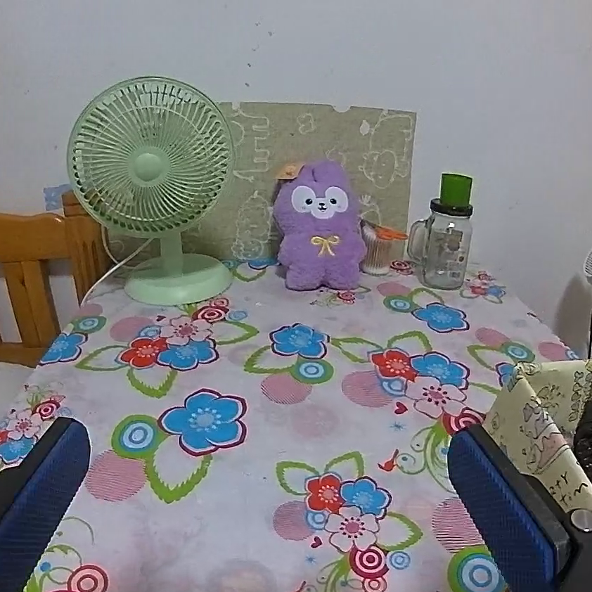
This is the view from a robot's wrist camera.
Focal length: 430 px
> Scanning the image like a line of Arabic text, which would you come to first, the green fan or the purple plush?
the purple plush
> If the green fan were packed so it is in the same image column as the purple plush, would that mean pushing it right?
yes
